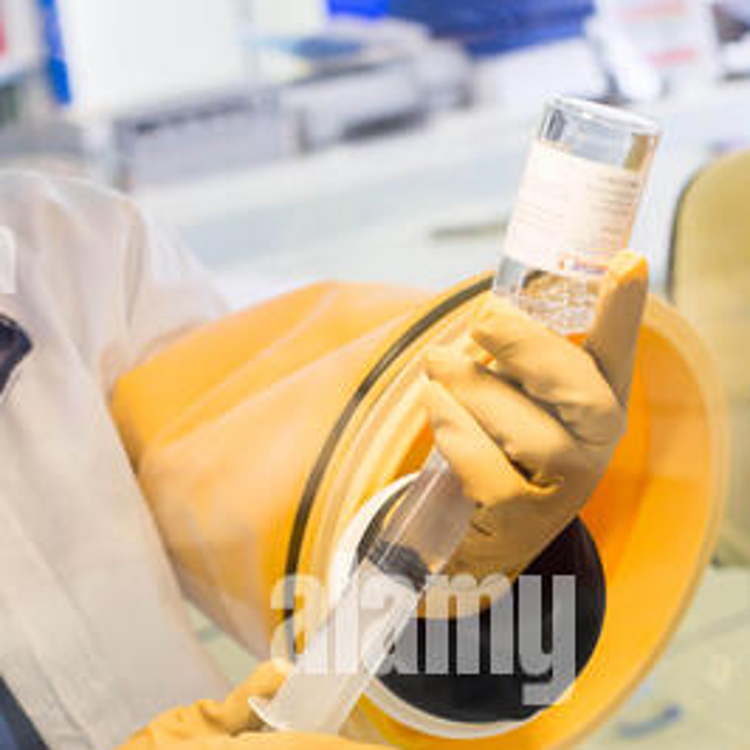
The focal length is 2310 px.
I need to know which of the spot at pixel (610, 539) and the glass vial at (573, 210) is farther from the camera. the spot at pixel (610, 539)
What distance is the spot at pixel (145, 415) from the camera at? 129 cm
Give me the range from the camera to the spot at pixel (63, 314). 128 cm
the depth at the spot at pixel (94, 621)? 126 cm
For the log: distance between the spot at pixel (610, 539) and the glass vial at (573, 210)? 30 cm
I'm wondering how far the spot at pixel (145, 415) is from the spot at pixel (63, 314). 7 cm
